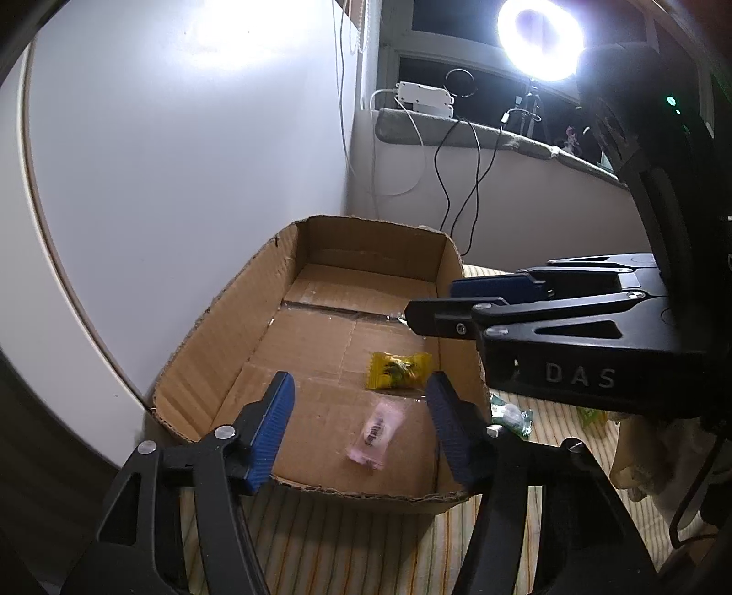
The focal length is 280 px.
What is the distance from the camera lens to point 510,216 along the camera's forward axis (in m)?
0.587

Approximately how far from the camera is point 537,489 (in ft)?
0.435

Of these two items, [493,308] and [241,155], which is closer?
[493,308]

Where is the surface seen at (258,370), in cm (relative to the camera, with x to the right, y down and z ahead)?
(-7.7, 5.2, 20.2)

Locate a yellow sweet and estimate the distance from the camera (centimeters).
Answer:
(399,370), 19.8 centimeters

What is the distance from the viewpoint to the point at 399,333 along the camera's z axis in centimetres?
24.5

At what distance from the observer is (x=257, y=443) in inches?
2.93

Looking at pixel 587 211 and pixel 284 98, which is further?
pixel 587 211

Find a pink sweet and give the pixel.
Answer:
(376, 431)

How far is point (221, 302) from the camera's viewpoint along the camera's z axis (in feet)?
0.597

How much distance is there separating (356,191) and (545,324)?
0.629 m

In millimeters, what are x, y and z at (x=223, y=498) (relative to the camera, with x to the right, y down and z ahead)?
(-33, 48, 51)

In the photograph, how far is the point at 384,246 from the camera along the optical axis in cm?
30.7

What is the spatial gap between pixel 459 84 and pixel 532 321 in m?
2.091

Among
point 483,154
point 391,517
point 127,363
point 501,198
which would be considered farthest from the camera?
point 501,198

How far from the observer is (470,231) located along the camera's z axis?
2.084 feet

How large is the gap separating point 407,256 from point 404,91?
0.493 metres

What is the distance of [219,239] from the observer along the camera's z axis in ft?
0.581

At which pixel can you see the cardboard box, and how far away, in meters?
[256,330], 0.226 meters

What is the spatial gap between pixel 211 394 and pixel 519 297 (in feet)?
0.651
